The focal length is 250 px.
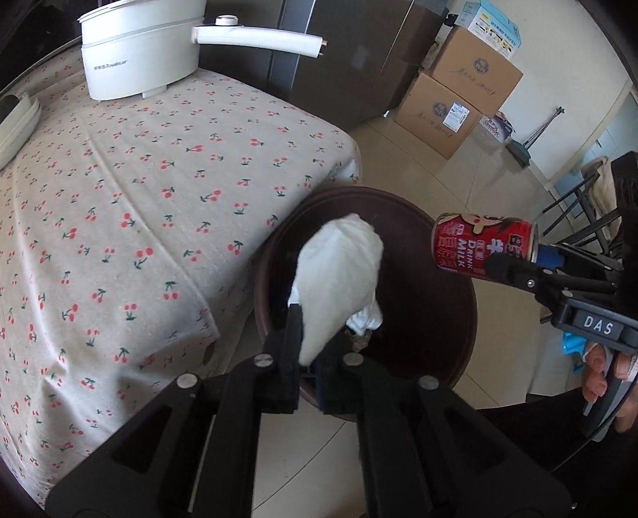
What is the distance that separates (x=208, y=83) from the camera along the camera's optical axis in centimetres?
30.6

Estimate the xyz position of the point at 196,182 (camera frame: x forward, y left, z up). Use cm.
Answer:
(19.5, 9.9, 6.0)

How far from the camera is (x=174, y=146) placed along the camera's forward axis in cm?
21.4

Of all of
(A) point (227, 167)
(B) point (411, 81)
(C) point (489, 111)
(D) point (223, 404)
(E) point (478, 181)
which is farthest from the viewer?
(E) point (478, 181)

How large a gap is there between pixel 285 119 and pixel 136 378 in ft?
1.028

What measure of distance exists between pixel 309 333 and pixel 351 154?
24.2 centimetres

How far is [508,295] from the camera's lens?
2.200 feet

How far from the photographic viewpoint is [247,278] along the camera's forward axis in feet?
0.702

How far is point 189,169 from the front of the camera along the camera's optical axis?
20.2 cm

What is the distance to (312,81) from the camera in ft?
1.408

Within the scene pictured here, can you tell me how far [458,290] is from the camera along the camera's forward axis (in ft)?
0.885

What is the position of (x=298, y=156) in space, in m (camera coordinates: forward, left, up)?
(0.238, 0.011, 0.096)

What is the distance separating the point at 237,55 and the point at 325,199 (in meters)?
0.457

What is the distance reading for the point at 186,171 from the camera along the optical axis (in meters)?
0.199

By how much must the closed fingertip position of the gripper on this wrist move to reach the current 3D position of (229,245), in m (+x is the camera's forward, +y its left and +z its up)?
(0.041, 0.057, 0.039)

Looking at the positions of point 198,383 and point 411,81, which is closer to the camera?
point 198,383

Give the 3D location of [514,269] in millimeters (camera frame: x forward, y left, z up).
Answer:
(114, -130, -12)

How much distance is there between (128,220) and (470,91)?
1152mm

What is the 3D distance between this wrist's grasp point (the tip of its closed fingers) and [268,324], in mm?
64

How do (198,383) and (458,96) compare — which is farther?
(458,96)

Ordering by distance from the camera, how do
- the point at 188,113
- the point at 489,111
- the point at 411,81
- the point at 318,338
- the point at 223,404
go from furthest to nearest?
the point at 411,81 > the point at 489,111 > the point at 188,113 > the point at 318,338 > the point at 223,404

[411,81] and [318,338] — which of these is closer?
[318,338]

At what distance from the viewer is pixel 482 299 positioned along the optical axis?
62.9cm

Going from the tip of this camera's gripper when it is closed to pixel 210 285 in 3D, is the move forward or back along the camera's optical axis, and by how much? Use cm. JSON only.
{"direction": "forward", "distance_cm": 3.1}

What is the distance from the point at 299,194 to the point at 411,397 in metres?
0.186

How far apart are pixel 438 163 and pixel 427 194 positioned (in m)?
0.277

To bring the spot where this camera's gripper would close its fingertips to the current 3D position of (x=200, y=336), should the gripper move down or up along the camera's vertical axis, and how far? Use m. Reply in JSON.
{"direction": "down", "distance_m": 0.043}
